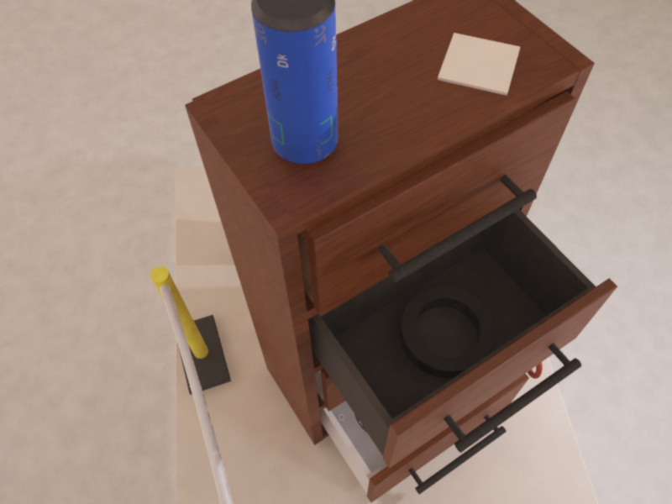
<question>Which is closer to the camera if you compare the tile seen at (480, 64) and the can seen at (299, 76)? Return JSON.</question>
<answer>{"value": "can"}</answer>
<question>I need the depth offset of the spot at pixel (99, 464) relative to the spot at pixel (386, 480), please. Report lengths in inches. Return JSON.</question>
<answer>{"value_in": 32.8}</answer>
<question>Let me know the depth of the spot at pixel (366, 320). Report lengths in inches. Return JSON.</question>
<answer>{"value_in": 29.2}</answer>
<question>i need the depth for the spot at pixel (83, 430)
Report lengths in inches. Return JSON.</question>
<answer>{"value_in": 67.4}</answer>
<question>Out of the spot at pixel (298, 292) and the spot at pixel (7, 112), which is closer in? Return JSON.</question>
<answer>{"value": "spot at pixel (298, 292)"}</answer>
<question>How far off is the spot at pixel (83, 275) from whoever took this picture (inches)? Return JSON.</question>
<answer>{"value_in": 77.6}</answer>
